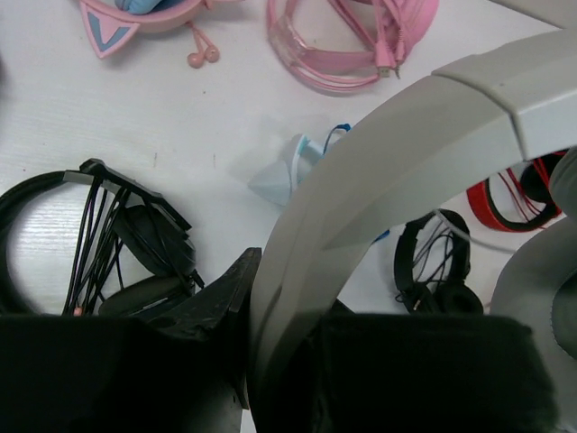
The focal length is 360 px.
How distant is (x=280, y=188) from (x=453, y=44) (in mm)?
392

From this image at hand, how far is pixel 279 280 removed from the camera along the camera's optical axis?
0.085 metres

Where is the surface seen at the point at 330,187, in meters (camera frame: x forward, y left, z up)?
(0.079, -0.009, 0.007)

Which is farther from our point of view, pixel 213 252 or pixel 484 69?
pixel 213 252

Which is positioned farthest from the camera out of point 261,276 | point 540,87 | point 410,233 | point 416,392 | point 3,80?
point 410,233

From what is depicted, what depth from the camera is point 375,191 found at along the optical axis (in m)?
0.069

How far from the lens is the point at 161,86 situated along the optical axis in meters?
0.387

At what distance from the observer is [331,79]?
417 millimetres

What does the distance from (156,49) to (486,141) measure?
407mm

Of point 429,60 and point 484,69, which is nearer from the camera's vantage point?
point 484,69

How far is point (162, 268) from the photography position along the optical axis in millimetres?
324

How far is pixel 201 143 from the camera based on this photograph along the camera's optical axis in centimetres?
40.3

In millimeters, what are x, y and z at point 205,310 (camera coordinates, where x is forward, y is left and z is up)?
(85, 20, -22)

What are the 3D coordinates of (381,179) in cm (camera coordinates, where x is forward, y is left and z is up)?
(6.9, -1.8, 0.8)

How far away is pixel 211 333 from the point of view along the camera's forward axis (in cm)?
6.8

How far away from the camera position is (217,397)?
0.071 m

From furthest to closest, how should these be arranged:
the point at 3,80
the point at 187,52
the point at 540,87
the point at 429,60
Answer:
the point at 429,60 > the point at 187,52 > the point at 3,80 > the point at 540,87

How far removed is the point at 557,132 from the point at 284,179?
331 mm

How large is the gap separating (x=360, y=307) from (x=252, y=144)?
25.7 cm

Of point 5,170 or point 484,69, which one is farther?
point 5,170

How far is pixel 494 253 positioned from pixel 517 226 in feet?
0.184

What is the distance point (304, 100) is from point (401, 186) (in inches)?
16.18

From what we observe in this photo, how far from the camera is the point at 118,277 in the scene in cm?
37.1
